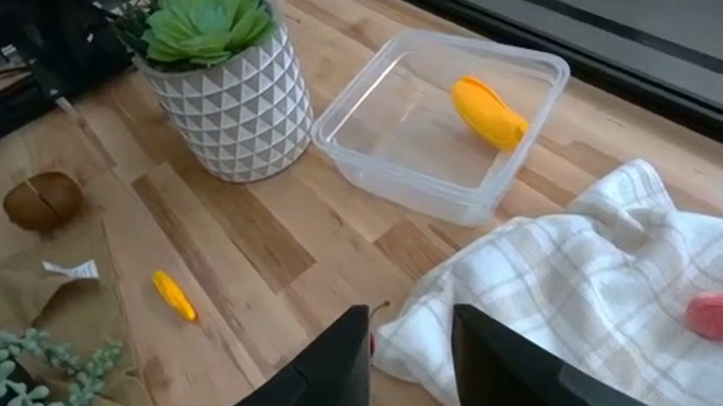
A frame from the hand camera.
### Answer down or up: on screen, which way is the tupperware @ (438, 120) from the cloth @ (623, 295)?
Up

### Would you say the cloth @ (623, 295) is farther from the viewer than the tupperware @ (438, 120), or closer to the viewer?
Closer

### If the tupperware @ (438, 120) is moved to line up with the still gripper, must that move be to the right? (yes/no)
No

### Which way must the tupperware @ (438, 120) move to reach the cloth @ (623, 295), left or right?
Right

